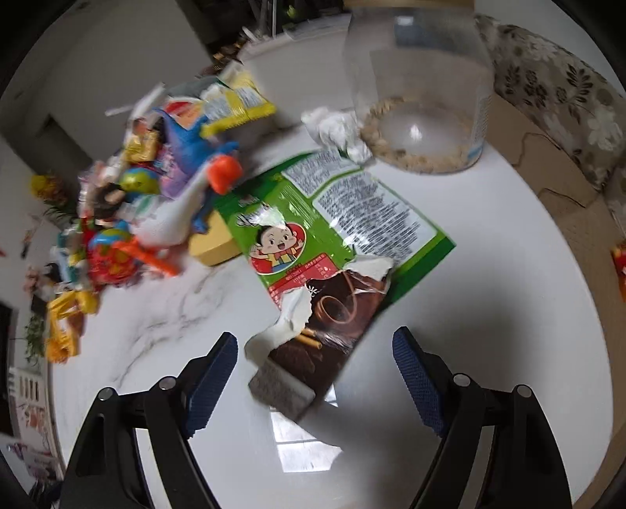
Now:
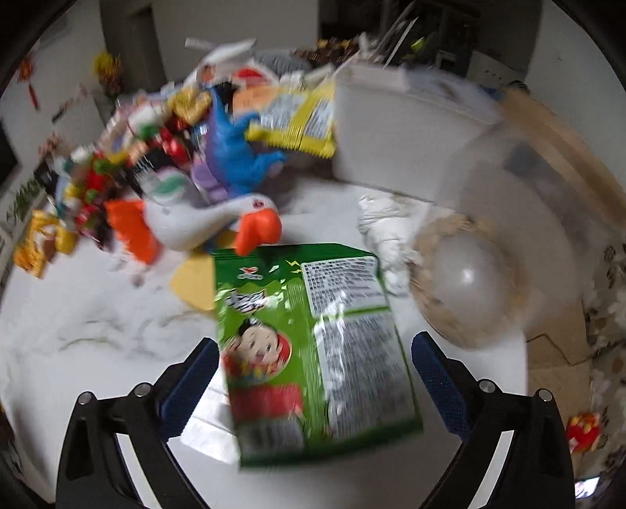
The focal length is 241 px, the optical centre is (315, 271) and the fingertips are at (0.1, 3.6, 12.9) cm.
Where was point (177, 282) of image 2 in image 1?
[195, 247]
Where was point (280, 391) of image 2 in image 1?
[310, 263]
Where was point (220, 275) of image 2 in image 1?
[226, 213]
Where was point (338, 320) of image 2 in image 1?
[326, 188]
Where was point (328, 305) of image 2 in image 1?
[314, 184]
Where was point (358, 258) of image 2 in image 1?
[321, 152]
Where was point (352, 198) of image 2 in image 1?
[301, 134]
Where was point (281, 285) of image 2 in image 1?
[273, 193]
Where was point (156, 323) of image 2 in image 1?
[191, 293]
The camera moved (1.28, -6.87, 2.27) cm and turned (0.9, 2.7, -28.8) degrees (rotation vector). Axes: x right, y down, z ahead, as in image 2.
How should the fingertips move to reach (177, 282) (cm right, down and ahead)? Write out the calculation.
Match in image 1: (195, 247)
Lens distortion: too large to triangulate
Estimated depth ≈ 13.7 cm
Right of the camera ≈ -8.9 cm
Down from the camera ≈ 0.7 cm
From the fingertips = (right, down, depth) − fingertips = (-8.9, 0.7, 13.7) − (0.1, 3.6, 12.9) = (-9.0, -2.9, 0.8) cm
Between the fingers? no
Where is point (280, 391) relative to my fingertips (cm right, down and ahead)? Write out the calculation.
Match in image 1: (310, 263)
Lens distortion: too large to triangulate
Estimated depth ≈ 11.7 cm
Right of the camera ≈ -1.9 cm
Down from the camera ≈ 6.4 cm
From the fingertips = (right, down, depth) − fingertips = (-1.9, 6.4, 11.7) − (0.1, 3.6, 12.9) = (-2.0, 2.8, -1.2) cm
Between the fingers? no
